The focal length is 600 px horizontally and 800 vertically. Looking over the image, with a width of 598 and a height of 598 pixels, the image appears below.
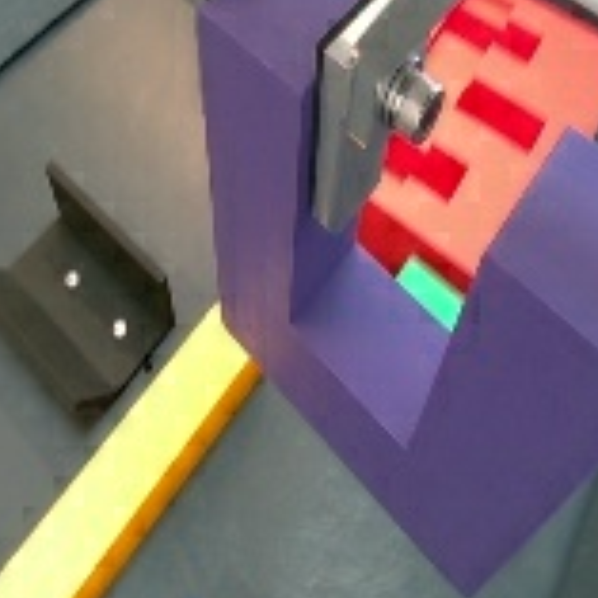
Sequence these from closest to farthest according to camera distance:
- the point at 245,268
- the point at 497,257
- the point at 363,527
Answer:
the point at 497,257 < the point at 245,268 < the point at 363,527

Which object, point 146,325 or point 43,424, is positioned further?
point 146,325

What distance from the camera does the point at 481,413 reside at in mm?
127

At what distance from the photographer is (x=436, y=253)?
403 mm

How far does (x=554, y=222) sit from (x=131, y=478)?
11.40 inches

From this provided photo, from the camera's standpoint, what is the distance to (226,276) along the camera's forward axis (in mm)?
189

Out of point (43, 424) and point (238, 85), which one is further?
point (43, 424)

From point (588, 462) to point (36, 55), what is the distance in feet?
1.82

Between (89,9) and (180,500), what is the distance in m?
0.39

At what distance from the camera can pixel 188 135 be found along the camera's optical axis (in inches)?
19.77

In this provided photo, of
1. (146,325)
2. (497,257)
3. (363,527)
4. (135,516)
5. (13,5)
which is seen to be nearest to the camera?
(497,257)

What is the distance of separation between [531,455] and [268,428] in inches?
11.30

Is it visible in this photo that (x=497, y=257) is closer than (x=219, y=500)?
Yes

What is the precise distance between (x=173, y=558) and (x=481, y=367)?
28.8 cm

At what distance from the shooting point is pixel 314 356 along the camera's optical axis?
0.17 metres

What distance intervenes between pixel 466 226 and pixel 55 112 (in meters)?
0.35

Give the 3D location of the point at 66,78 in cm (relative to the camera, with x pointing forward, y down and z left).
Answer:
(52.4, -15.2, 21.3)

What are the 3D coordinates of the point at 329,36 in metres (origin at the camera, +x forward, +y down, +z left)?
(0.121, -0.040, -0.006)

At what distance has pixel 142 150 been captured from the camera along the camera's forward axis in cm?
49.2

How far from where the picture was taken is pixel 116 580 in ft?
1.16

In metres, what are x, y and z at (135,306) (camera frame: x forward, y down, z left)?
(0.424, 0.004, 0.119)

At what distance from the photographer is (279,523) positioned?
374 mm

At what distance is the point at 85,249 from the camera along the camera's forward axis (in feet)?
1.45
